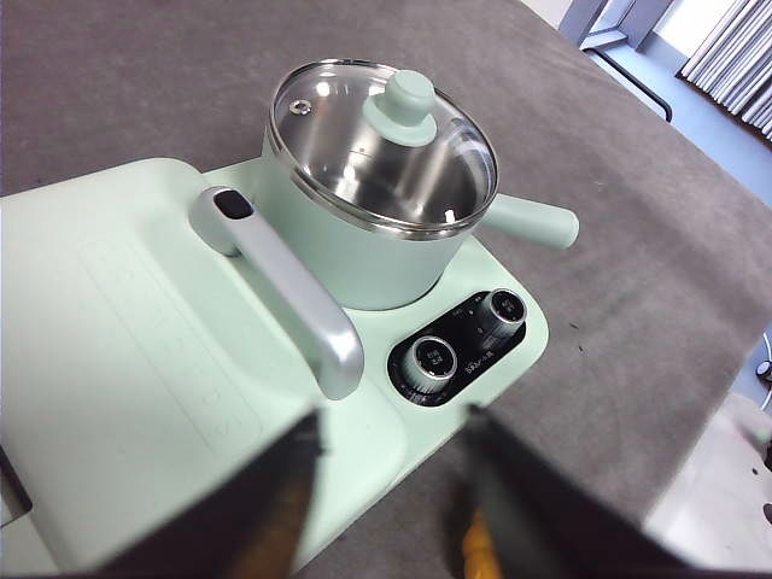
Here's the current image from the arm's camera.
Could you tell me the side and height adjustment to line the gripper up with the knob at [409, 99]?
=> right: 0.3 inches, up: 2.5 inches
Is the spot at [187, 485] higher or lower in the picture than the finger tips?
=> lower
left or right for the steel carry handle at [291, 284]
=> left
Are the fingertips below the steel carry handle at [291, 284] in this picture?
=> yes
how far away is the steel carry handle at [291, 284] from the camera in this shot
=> 11.5 inches
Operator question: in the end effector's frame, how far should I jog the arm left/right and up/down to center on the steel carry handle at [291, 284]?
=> left: 2.2 inches, down: 1.1 inches
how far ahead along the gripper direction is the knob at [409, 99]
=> 9.4 inches
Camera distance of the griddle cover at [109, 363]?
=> 10.7 inches
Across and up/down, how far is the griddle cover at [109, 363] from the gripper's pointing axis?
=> left: 5.6 inches, down: 2.3 inches
